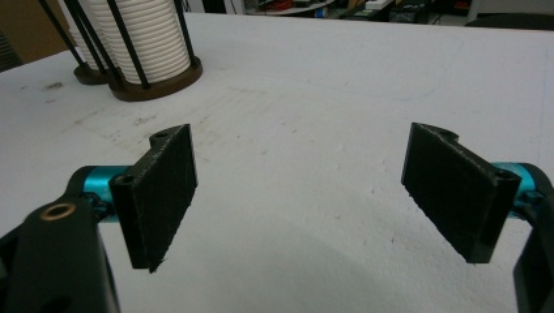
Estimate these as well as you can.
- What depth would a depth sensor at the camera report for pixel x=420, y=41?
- About 32.6 cm
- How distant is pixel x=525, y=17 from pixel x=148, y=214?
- About 129.9 cm
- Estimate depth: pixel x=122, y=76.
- About 33.1 cm
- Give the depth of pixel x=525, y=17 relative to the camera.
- About 93.2 cm
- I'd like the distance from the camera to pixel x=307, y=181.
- About 17.6 cm
